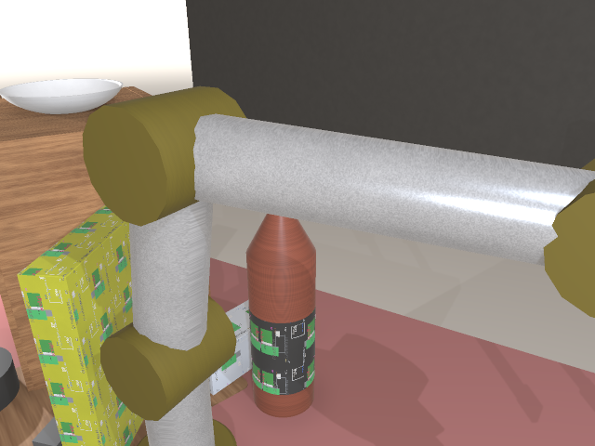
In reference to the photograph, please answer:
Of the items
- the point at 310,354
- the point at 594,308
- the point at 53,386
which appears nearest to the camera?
the point at 594,308

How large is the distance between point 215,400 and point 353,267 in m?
2.180

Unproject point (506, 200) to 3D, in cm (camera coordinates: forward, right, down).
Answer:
(33.7, 13.9, -1.5)

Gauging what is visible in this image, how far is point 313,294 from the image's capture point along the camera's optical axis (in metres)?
0.641

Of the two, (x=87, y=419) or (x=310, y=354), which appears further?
(x=310, y=354)

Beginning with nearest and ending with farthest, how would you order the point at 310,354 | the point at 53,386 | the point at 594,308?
the point at 594,308 < the point at 53,386 < the point at 310,354

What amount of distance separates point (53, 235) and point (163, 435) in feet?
1.014

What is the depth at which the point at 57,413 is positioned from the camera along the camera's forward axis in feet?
1.838

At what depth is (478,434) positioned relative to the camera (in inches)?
26.05

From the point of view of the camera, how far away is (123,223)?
1.957ft

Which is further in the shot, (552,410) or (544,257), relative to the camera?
(552,410)

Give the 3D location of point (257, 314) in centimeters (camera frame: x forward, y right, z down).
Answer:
(63.4, -5.0, 11.5)

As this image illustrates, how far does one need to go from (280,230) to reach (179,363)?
0.193 meters

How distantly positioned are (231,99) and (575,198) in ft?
0.897

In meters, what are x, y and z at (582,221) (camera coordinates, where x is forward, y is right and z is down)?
(0.321, 0.181, -0.001)

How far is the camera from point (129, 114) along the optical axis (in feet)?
1.180

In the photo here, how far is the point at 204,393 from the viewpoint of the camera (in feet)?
1.774

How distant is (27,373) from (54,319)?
0.286 metres

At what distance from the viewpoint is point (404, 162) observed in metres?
0.355

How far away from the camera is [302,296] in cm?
62.0

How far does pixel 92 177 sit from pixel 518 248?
0.329 metres

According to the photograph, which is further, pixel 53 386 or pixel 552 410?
pixel 552 410

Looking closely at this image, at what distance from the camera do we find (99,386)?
55.7cm
